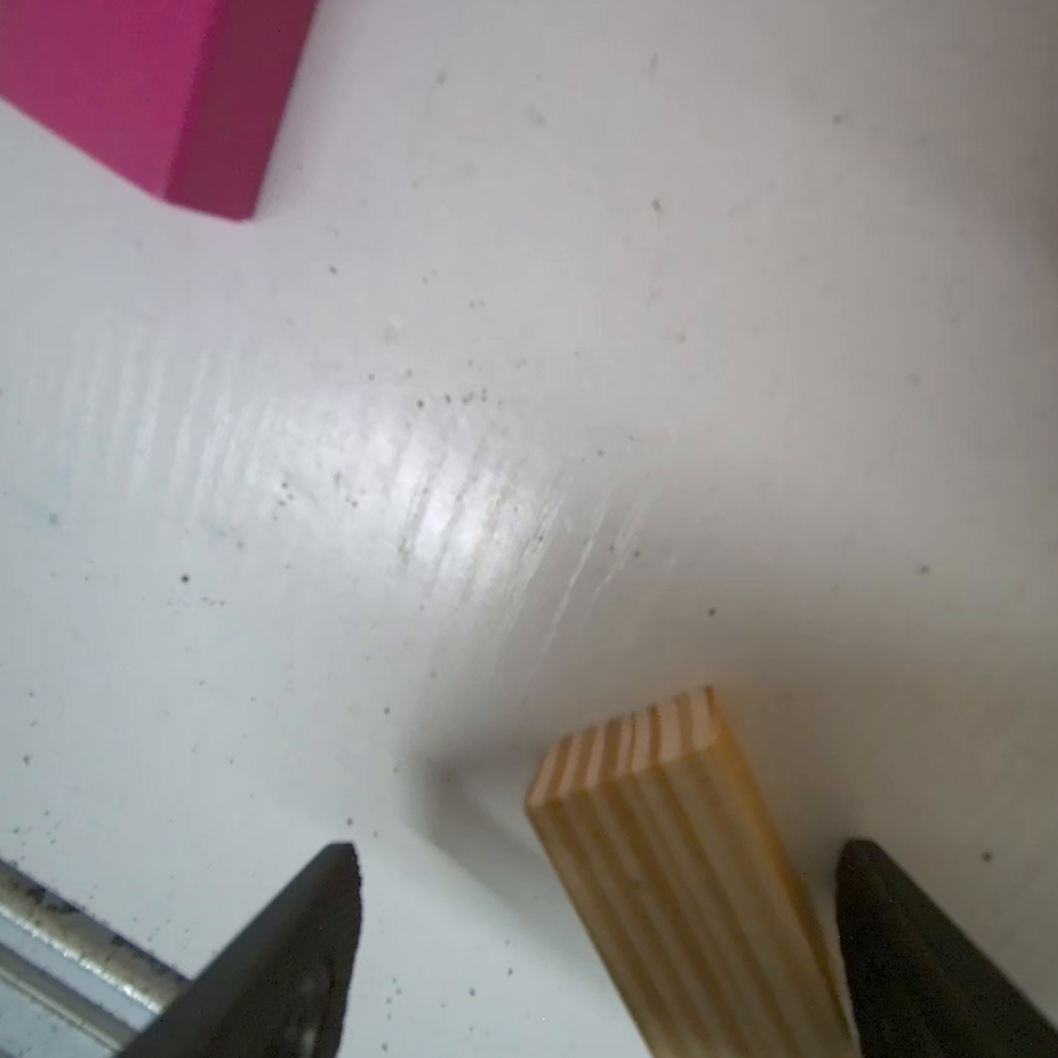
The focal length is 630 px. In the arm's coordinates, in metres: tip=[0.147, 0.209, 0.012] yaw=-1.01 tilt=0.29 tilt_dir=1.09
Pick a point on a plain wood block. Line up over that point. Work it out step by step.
Plain wood block: at (690, 880)
Spot straight below the gripper: (596, 884)
Offset right in the picture: about 0.014 m
Offset up in the picture: about 0.007 m
Picture right, in the arm's axes = (cos(yaw), sin(yaw)) = (cos(-1.01), sin(-1.01)) = (0.532, -0.847)
Picture up, in the arm's axes = (-sin(yaw), cos(yaw)) = (0.847, 0.532)
Move = offset right * picture right + offset up * picture up = 0.014 * (0.532, -0.847) + 0.007 * (0.847, 0.532) = (0.013, -0.008) m
New position = tip + move = (0.147, 0.209) + (0.013, -0.008) = (0.160, 0.201) m
Length of the move = sqrt(0.013^2 + (-0.008)^2) = 0.015 m
Lined up before moving (within 0.02 m)? 0.015 < 0.02, so yes
